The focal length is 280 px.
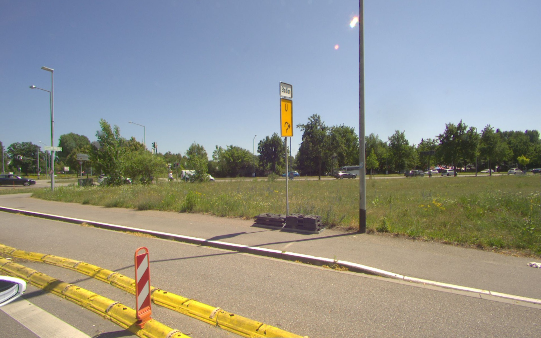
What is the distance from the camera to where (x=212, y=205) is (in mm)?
9843

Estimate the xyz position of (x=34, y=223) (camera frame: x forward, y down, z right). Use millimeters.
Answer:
(8758, 1514, -7479)

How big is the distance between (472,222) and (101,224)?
33.9 ft

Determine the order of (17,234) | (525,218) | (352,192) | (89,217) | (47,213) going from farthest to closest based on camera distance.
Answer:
(352,192), (47,213), (89,217), (17,234), (525,218)

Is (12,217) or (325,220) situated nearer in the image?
(325,220)

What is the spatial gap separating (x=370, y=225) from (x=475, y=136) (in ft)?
192

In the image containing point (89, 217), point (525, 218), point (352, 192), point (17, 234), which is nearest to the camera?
point (525, 218)

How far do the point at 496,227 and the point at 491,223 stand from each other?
42 centimetres

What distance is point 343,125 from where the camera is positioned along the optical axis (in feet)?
242

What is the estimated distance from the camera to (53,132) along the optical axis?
28393 millimetres

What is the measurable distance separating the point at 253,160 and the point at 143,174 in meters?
48.6

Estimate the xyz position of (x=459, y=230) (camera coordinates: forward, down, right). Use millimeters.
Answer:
(6118, 1191, 4167)

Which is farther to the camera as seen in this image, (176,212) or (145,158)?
(145,158)

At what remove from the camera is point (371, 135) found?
78.3 m

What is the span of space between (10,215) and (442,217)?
15.3 meters

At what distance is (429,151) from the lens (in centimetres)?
7933

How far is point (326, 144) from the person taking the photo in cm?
4481

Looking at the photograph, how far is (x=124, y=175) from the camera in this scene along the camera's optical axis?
2586 centimetres

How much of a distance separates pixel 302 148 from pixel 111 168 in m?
28.9

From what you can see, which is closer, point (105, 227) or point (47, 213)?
point (105, 227)

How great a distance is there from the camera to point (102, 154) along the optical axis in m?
23.9

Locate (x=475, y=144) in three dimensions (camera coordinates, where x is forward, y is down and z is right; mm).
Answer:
(51959, -5374, 38481)

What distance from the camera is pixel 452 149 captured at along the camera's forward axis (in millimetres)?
51991
